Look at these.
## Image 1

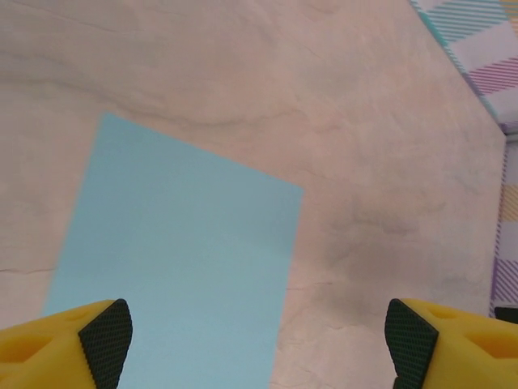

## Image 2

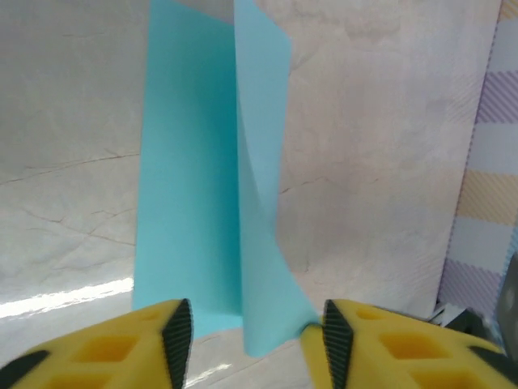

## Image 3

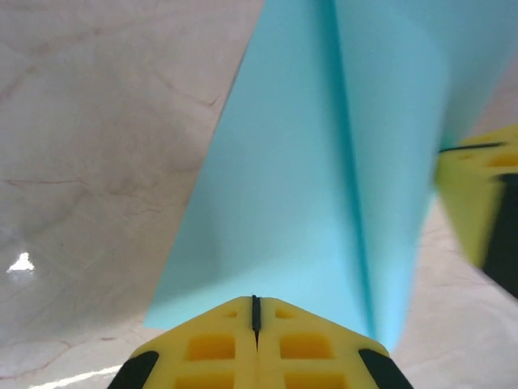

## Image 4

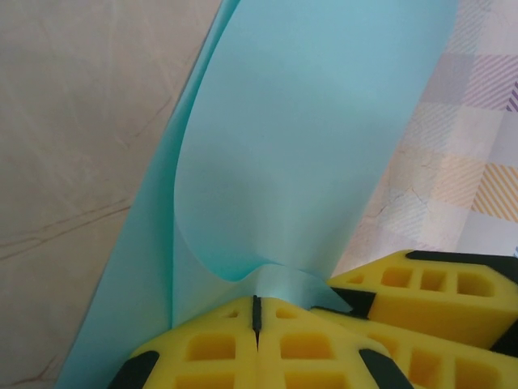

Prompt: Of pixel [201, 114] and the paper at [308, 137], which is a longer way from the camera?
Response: The paper at [308, 137]

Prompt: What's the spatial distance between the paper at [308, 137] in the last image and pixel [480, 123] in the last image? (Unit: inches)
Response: 12.9 inches

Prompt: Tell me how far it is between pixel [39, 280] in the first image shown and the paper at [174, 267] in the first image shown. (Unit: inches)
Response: 3.4 inches

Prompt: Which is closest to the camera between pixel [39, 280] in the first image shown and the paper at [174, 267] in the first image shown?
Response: Pixel [39, 280] in the first image shown

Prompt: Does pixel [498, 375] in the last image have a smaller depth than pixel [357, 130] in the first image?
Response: Yes

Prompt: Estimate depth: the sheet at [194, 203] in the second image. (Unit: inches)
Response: 7.5 inches

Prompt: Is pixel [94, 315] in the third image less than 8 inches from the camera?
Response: Yes

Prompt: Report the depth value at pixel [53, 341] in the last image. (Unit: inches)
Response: 2.1 inches

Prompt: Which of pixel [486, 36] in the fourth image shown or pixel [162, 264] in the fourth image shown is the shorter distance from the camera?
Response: Pixel [162, 264] in the fourth image shown

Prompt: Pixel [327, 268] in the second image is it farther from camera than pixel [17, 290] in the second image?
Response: Yes

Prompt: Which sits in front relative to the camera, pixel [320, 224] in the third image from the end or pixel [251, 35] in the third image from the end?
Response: Pixel [251, 35] in the third image from the end

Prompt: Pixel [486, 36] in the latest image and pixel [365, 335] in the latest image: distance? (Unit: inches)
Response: 9.7 inches

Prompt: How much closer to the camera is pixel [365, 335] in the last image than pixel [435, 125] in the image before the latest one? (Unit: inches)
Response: 1.2 inches

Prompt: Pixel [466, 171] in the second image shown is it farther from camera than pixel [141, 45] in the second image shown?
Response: Yes

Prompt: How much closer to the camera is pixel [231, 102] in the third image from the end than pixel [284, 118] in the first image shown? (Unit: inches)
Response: 4.8 inches

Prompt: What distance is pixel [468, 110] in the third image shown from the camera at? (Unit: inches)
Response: 4.9 inches

